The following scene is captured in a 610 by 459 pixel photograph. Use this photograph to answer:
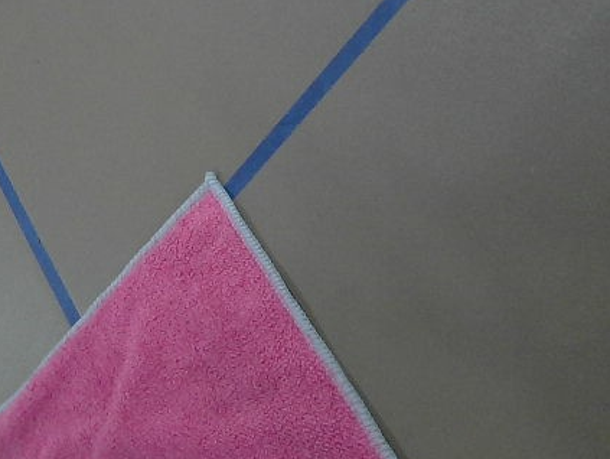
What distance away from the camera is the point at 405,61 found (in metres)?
0.30

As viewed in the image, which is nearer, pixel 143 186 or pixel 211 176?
pixel 211 176

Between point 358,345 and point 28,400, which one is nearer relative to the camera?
point 358,345

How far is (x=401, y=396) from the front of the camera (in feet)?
0.95

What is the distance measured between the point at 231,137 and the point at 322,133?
0.06 m

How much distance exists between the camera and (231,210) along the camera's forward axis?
34.3 cm

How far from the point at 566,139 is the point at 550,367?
0.09 meters

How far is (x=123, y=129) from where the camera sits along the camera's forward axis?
39.5 cm

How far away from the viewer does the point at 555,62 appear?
26.3 centimetres

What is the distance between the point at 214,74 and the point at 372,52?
0.317ft

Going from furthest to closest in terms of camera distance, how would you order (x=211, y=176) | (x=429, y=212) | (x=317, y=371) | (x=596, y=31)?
(x=211, y=176), (x=317, y=371), (x=429, y=212), (x=596, y=31)

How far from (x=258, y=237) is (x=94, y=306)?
0.12m

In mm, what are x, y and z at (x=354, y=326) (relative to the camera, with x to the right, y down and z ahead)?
(22, 44, 303)

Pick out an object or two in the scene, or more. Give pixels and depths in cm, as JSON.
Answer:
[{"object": "towel", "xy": [205, 412], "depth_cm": 34.2}]

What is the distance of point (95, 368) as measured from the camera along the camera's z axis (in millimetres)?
387

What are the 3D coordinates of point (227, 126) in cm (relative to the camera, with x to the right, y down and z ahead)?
(-4.2, -5.5, 35.2)

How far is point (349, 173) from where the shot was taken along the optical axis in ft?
1.02

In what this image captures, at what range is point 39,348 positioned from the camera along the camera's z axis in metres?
0.42
